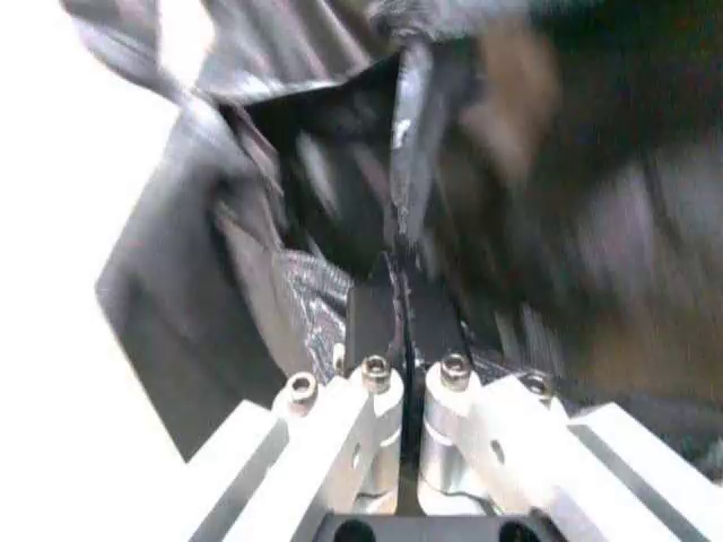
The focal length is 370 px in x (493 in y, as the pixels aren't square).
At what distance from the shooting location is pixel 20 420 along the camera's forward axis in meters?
0.163

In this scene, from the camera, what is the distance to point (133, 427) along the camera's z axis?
189 millimetres

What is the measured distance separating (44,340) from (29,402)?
0.070ft

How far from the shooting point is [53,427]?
0.170m

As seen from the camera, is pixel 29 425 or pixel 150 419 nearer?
pixel 29 425

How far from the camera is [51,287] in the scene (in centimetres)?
17.4

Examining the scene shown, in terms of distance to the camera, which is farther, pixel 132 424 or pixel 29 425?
pixel 132 424

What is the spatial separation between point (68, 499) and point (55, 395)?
0.121 ft

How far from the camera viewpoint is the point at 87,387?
178 mm

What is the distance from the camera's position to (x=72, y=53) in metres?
0.188

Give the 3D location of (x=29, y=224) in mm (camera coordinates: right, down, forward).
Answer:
(-157, -18, 171)

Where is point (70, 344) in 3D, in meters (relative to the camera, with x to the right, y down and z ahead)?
(-0.142, 0.025, 0.176)

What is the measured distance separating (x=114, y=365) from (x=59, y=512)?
0.172 ft

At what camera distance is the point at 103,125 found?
19.3 cm

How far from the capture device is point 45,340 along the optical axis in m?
0.171

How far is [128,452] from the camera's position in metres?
0.186

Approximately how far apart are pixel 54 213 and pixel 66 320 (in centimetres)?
3.9

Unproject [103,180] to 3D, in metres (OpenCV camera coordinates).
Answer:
(-0.136, -0.038, 0.191)

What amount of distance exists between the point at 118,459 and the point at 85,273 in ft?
0.235
